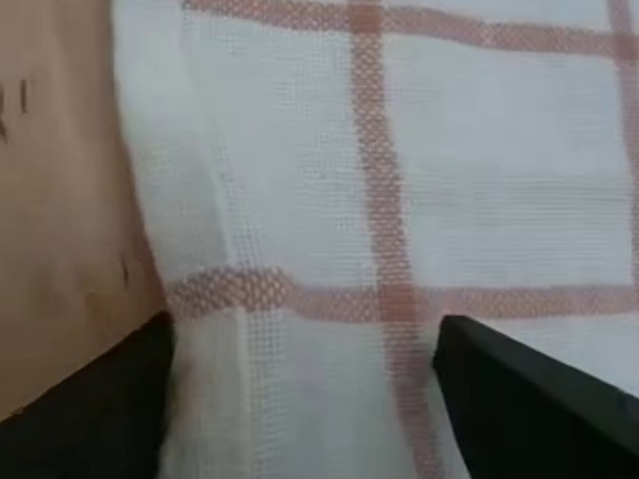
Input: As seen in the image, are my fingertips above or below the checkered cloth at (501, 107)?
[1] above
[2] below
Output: [2] below
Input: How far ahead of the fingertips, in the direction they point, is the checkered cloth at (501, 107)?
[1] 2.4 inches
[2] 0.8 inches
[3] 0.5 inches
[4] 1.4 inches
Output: [4] 1.4 inches
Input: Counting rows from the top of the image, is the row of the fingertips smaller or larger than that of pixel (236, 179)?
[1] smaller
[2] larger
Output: [2] larger
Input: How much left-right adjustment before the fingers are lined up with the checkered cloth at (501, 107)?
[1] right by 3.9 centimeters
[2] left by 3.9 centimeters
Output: [1] right by 3.9 centimeters
